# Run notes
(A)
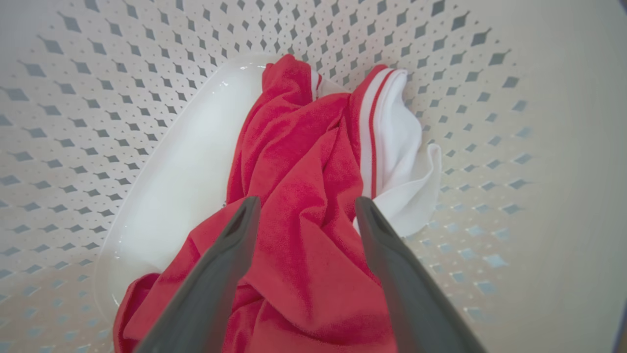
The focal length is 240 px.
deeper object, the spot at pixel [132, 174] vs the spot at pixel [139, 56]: the spot at pixel [132, 174]
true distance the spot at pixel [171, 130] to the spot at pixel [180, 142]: 12 mm
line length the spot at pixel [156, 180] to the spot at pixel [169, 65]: 90 mm
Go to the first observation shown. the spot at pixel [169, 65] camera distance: 163 mm
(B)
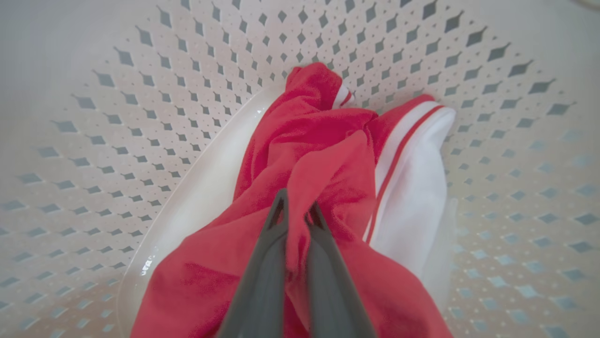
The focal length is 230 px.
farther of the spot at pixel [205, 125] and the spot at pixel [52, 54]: the spot at pixel [205, 125]
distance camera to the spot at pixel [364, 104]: 153 mm
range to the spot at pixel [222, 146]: 189 mm
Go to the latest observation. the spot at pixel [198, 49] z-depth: 132 mm
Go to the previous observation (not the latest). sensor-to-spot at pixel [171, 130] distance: 192 mm
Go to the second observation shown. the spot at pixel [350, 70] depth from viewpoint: 137 mm
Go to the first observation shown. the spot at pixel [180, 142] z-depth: 196 mm
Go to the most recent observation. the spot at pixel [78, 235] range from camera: 135 mm
